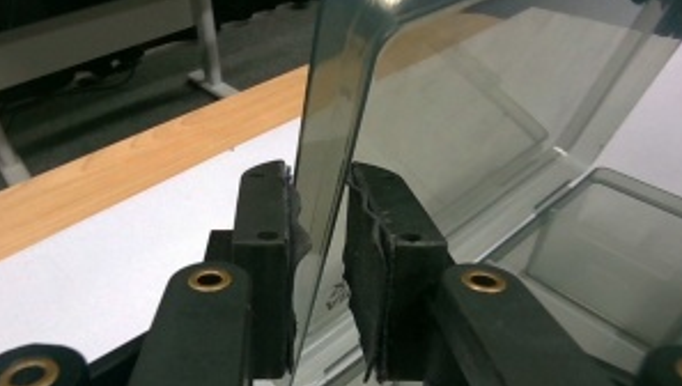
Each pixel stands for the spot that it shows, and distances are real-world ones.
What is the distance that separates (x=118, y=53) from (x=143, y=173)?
1827 mm

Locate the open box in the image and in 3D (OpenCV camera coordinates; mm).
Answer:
(625, 260), at (117, 29, 219)

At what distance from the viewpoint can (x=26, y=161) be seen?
146.2cm

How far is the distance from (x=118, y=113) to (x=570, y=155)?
1736mm

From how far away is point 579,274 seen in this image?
0.24 m

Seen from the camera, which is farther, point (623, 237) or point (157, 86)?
point (157, 86)

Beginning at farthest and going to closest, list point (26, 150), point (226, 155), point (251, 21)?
point (251, 21)
point (26, 150)
point (226, 155)

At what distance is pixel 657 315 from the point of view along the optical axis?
0.21 meters

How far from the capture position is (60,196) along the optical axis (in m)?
0.33

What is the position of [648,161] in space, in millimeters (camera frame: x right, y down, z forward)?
(195, -19, 344)

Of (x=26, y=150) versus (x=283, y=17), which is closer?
(x=26, y=150)

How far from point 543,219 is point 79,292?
22.6 centimetres

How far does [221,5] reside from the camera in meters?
2.13

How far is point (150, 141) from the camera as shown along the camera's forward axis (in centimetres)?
38.7

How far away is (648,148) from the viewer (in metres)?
0.36

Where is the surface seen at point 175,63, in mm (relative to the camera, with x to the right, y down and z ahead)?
(-703, -550, 2072)

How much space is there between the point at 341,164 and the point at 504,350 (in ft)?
0.18

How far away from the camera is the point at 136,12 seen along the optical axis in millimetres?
1591
